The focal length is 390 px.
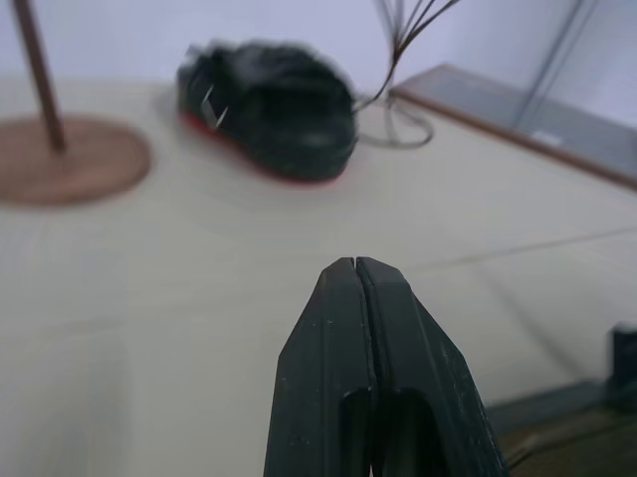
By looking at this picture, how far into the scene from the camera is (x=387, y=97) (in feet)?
1.986

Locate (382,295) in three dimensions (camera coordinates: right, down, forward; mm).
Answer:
(12, 10, 73)

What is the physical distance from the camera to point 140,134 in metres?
0.347

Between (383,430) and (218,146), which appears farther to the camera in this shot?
(218,146)

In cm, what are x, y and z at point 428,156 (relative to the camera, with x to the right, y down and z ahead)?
(13.2, -10.0, 46.6)

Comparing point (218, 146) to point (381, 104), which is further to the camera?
point (381, 104)

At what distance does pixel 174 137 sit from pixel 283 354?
35.9 centimetres

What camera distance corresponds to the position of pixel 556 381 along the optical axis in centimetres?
23.4

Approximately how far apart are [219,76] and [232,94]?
2.9 cm

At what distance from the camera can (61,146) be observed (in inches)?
12.18

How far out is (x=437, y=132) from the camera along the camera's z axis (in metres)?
0.535

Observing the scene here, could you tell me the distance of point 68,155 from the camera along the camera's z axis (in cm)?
30.2

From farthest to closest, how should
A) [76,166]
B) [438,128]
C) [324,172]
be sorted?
[438,128]
[324,172]
[76,166]

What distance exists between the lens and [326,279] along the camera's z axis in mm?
82

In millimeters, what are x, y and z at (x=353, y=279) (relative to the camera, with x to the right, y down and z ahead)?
(7, 8, 80)

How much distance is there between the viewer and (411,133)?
513 mm

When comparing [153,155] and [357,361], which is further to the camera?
[153,155]

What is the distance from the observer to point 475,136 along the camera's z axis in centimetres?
55.7

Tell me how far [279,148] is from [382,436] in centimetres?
30.4

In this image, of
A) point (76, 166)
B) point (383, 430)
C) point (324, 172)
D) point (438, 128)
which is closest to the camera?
point (383, 430)

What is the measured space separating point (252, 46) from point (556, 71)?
102.0cm

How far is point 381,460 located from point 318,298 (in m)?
0.030

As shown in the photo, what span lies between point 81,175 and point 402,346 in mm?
298
